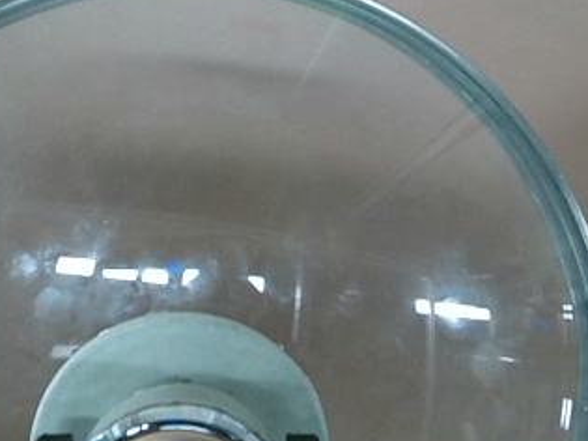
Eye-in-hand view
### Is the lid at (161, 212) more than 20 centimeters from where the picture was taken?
yes

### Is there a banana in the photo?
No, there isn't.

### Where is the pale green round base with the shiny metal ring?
It is on the clear glass lid, in the lower left part of the photo.

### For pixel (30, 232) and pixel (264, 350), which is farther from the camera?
pixel (30, 232)

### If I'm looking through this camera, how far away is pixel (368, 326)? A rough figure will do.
roughly 36 centimeters

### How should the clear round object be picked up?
Grip it firmly by its knob and set it down gently, because glass can break.

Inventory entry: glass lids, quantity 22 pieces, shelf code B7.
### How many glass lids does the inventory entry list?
The entry lists 22 pieces.

